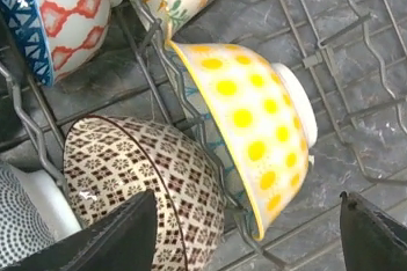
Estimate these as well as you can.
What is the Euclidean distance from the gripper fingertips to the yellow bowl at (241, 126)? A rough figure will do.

approx. 64 mm

